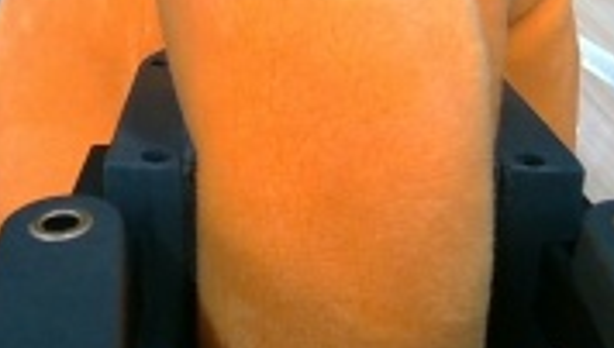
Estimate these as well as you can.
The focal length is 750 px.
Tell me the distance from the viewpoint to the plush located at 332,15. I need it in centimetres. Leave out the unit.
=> 6.7
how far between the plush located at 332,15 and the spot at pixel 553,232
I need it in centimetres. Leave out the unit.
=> 3.4
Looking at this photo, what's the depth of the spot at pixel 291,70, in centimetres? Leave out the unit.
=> 6.9
